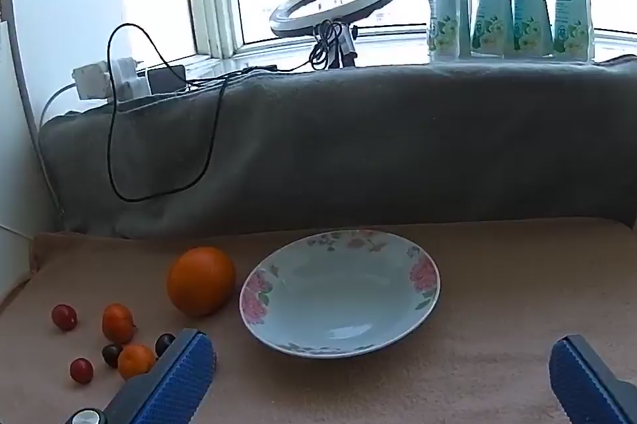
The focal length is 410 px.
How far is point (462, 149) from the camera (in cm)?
41.6
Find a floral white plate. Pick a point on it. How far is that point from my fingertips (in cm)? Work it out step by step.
Where the fingertips would meet: at (381, 332), depth: about 12.9 cm
Floral white plate: at (344, 293), depth: about 38.5 cm
Ahead = object depth - fingertip depth = 38.5 - 12.9 = 25.6 cm
Right of the fingertips: about -3.3 cm
Down from the fingertips: about 3.3 cm
Total distance = sqrt(ahead^2 + right^2 + down^2) = sqrt(25.6^2 + (-3.3)^2 + 3.3^2) = 26.0 cm
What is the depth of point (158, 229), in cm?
47.6
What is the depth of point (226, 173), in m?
0.43
